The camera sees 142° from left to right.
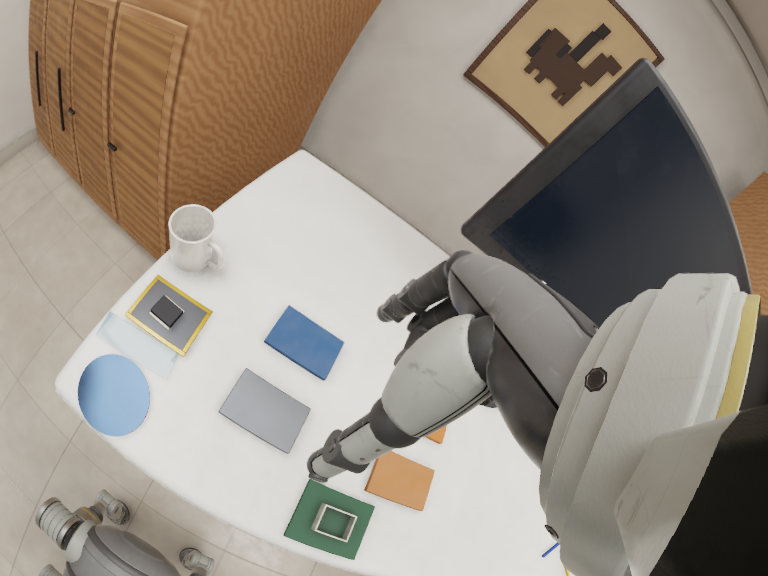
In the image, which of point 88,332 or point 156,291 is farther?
point 88,332

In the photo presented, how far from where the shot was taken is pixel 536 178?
1.322 ft

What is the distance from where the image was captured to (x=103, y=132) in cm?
68.9

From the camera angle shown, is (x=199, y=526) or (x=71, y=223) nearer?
(x=199, y=526)

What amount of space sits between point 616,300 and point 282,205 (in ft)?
2.470

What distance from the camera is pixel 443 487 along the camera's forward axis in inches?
21.19

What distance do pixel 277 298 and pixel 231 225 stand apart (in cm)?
19.3

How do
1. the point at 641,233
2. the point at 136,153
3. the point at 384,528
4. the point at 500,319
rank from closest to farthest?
the point at 500,319
the point at 641,233
the point at 384,528
the point at 136,153

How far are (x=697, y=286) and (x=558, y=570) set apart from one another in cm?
106.8

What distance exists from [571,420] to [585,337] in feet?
0.083

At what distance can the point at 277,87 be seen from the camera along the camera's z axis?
0.970 m

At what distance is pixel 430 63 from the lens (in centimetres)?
134.2

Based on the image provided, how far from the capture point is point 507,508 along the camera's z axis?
0.579 meters

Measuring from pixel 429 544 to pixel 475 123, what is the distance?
180.4 centimetres

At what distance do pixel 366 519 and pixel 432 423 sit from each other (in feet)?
1.644

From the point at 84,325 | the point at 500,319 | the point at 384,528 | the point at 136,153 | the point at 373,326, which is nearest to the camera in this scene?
the point at 500,319

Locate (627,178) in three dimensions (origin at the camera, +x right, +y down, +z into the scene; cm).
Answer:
(35.9, -16.1, 33.9)

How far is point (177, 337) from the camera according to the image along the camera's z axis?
0.427 m

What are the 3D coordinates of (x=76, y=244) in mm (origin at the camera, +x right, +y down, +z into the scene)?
(-1424, -202, 923)

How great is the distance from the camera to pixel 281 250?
631 millimetres

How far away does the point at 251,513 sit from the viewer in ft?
1.162

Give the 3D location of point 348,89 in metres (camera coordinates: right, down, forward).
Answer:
(-0.211, -1.177, 1.575)
